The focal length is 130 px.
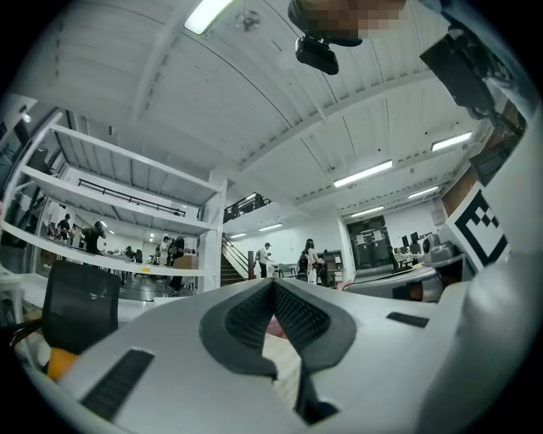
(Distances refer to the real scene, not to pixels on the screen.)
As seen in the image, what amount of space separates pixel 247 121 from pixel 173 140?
1.14 meters

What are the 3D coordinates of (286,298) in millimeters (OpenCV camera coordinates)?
(11, 59, 84)

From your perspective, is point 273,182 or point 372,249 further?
point 372,249

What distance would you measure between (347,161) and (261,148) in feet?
5.69

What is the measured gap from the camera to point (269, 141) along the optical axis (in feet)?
6.25

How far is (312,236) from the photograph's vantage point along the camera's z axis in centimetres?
435.2

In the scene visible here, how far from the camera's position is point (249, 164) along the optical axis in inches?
84.83

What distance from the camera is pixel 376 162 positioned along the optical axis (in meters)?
2.22

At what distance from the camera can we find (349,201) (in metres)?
4.02

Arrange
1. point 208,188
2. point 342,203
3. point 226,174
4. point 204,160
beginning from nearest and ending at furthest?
point 208,188 → point 204,160 → point 226,174 → point 342,203

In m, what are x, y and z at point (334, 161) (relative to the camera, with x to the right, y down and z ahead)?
(1.273, -1.128, 2.305)

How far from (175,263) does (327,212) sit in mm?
4396

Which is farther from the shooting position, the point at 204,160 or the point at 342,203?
the point at 342,203

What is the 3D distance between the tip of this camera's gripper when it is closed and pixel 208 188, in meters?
1.34

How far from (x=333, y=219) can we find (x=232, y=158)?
3.59 m

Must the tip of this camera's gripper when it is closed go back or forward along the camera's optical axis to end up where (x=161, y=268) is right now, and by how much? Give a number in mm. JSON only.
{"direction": "forward", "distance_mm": 609}

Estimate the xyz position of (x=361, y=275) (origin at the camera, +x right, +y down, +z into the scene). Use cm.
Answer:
(390.2, 249.8, 458.3)

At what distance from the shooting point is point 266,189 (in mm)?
2903

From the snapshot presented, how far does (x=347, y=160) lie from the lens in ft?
7.38

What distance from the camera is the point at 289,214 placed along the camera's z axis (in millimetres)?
4765

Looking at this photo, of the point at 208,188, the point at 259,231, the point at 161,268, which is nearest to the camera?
the point at 161,268

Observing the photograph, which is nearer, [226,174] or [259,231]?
[226,174]

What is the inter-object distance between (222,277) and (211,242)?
2976 millimetres

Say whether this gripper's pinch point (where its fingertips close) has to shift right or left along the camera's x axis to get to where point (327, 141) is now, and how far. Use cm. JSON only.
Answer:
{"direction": "right", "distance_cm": 94.4}

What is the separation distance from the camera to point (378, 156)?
2058 mm

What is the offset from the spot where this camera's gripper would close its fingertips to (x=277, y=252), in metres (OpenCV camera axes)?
(0.214, 1.321, 4.821)

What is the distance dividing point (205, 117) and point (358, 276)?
6.94 m
